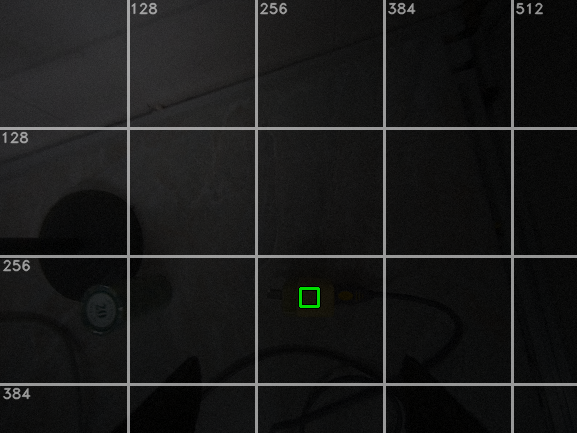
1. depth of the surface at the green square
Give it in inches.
8.1 inches
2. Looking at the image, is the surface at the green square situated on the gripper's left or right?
Right
